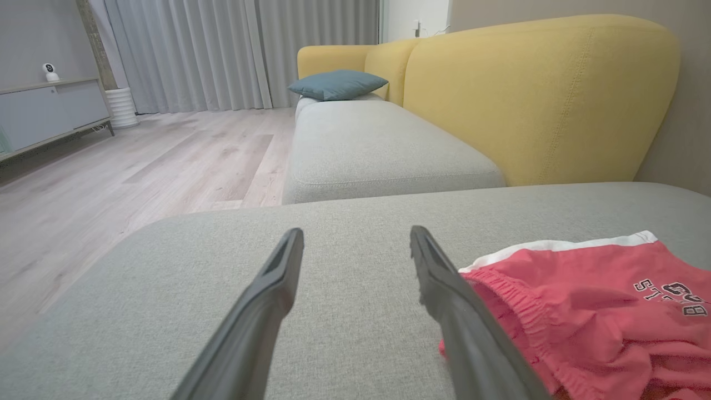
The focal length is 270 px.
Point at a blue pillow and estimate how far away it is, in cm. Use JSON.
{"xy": [344, 84], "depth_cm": 161.8}
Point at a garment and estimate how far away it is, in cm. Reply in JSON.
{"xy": [642, 328], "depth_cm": 17.1}
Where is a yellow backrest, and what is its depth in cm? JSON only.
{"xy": [549, 90], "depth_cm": 58.6}
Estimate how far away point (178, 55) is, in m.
3.102
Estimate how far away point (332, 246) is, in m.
0.336
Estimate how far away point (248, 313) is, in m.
0.069
